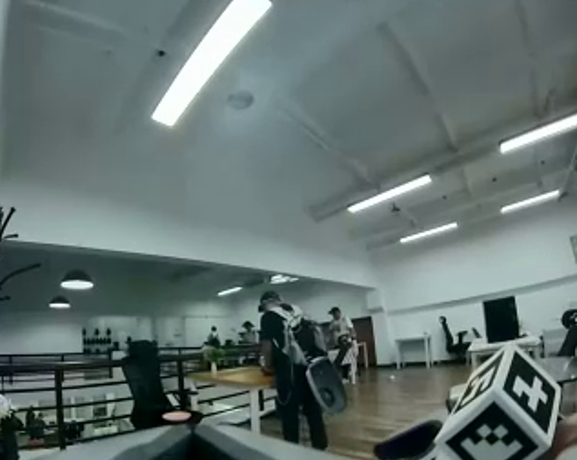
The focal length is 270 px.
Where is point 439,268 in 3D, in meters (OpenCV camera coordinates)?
(3.206, 0.675, 5.897)

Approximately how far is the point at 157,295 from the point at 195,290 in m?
0.78

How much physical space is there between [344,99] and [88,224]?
3186 millimetres

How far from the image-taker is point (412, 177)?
4903mm

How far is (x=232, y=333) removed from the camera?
5253mm

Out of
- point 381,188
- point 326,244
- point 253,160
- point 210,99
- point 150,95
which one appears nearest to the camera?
point 150,95

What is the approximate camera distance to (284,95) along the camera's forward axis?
3.11 m

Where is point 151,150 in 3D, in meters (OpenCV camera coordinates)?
(-1.596, -1.062, 3.132)

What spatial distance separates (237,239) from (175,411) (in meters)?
2.43

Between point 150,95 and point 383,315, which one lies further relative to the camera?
point 383,315

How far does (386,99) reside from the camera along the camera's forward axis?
350.1 centimetres

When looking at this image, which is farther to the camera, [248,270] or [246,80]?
[248,270]

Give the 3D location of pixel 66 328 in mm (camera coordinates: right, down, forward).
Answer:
(-3548, 1510, 3262)

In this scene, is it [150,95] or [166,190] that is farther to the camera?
[166,190]

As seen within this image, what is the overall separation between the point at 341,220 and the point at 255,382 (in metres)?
4.24

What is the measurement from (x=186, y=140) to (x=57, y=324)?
3.57 m

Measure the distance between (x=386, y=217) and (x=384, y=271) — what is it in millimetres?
1221

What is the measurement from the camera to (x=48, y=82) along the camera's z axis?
1830 mm

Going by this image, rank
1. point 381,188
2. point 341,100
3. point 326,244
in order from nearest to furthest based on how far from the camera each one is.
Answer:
point 341,100 < point 381,188 < point 326,244

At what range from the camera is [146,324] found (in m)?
4.17

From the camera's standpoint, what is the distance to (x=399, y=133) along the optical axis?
4112 millimetres

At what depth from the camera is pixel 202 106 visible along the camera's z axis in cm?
287.9

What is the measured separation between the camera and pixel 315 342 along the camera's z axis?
85.62 inches
